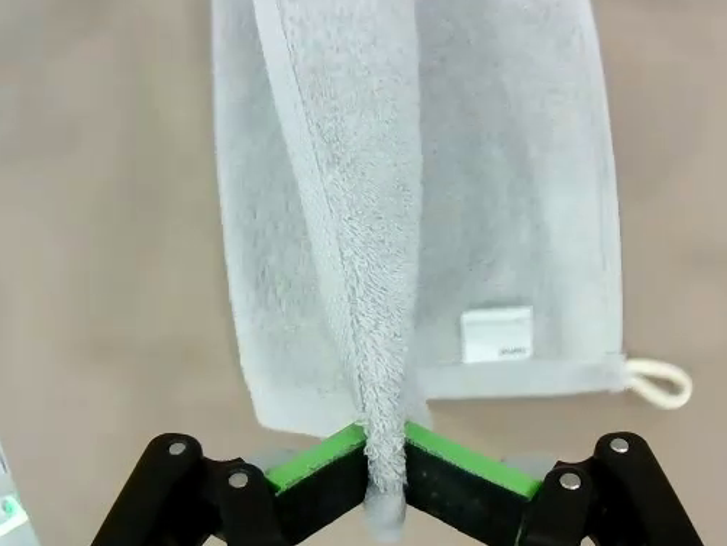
Given the spot at (245, 378) and the spot at (12, 348), the farther one from the lens is the spot at (12, 348).
Judging by eye, the label near (497, 335) is 23.0cm from the camera.
The distance between the lens and the spot at (623, 207) is 21.1cm.
The z-distance from the camera to the spot at (78, 90) is 26.3cm.
Judging by eye, the spot at (284, 399) is 25.7cm from the camera.
From the viewpoint of this photo, the spot at (299, 407) is 25.6cm away.
